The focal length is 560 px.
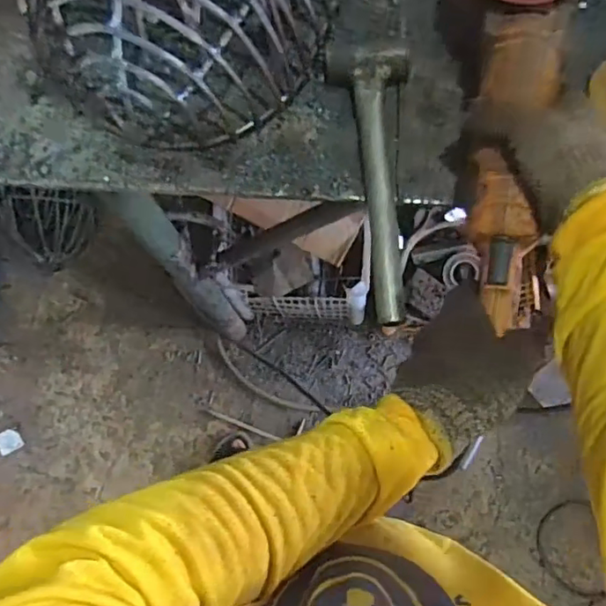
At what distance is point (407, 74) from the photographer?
20.10 inches

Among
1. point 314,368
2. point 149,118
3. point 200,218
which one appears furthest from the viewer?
point 314,368

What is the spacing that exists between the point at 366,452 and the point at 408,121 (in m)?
0.308

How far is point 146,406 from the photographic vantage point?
139.4 cm

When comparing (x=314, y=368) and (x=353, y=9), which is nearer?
(x=353, y=9)

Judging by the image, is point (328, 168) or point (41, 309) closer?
point (328, 168)

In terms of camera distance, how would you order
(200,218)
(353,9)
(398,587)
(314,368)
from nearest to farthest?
(398,587), (353,9), (200,218), (314,368)

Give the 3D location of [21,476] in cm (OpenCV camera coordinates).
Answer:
(-62.9, 41.3, 136.8)

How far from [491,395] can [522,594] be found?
5.34 inches

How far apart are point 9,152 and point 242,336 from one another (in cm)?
88.4

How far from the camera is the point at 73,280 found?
1436 mm

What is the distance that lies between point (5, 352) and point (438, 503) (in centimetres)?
107.3

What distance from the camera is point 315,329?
4.453ft

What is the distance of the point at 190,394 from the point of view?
1.378m

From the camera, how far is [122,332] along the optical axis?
4.667 feet

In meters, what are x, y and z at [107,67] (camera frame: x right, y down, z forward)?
(-0.138, -0.168, 0.474)

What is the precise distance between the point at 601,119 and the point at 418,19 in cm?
18.8

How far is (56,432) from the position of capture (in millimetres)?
1388

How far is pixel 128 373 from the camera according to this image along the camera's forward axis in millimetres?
1407

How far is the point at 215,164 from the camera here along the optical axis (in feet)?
1.666

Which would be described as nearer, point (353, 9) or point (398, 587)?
point (398, 587)

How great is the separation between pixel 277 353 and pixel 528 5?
1.031 metres

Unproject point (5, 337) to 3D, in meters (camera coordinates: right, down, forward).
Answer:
(-0.675, 0.100, 1.446)
